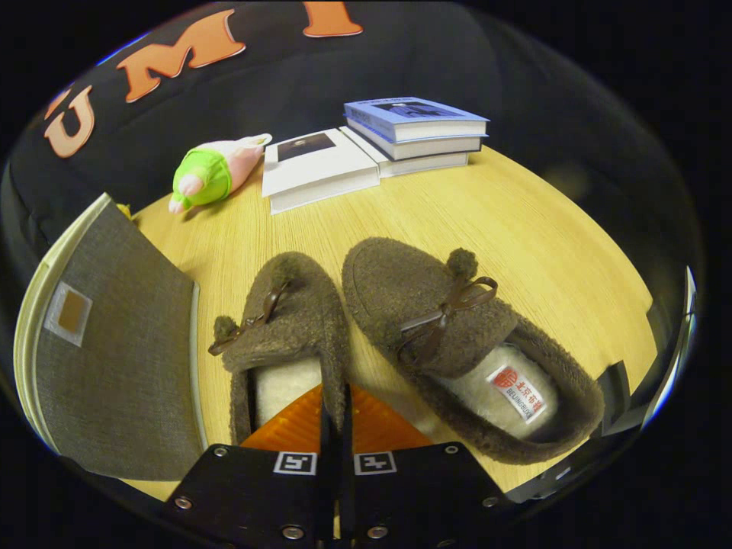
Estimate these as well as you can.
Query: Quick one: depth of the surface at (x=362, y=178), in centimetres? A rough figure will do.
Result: Close to 32 cm.
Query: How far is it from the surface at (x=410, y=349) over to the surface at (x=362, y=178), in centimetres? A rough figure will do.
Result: Estimated: 28 cm.
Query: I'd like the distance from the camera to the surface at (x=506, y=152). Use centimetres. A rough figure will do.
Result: Its depth is about 69 cm.
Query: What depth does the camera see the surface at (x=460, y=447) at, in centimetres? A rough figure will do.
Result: Looks like 6 cm.
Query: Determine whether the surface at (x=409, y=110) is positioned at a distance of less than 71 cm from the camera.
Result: yes
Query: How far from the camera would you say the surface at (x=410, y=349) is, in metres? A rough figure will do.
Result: 0.12 m from the camera.
